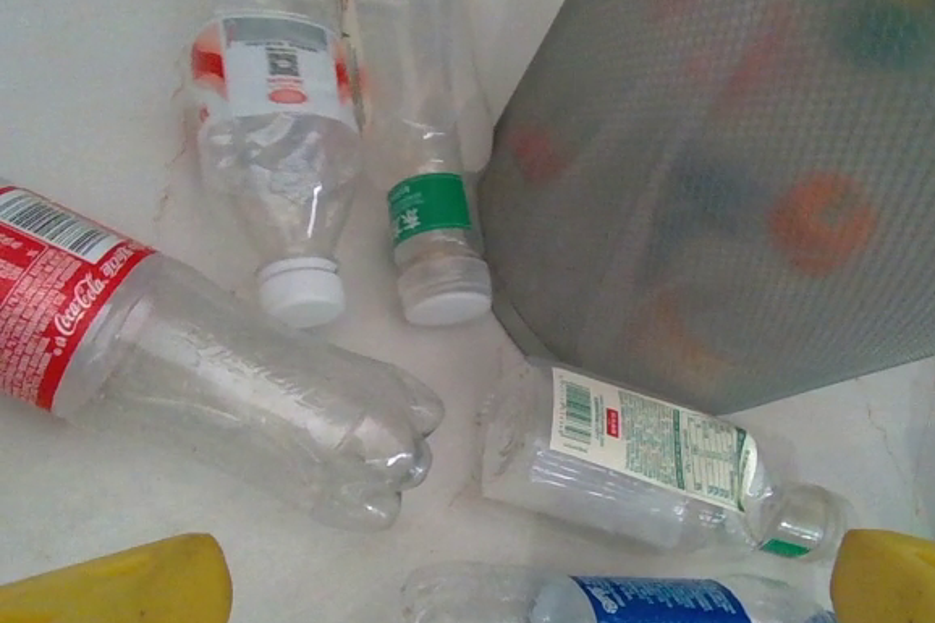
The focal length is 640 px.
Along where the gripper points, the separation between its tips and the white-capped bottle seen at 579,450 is 133 millimeters.
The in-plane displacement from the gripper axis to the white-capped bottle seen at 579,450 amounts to 21 millimeters right and 77 millimeters down.
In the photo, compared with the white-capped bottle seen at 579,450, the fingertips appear lower.
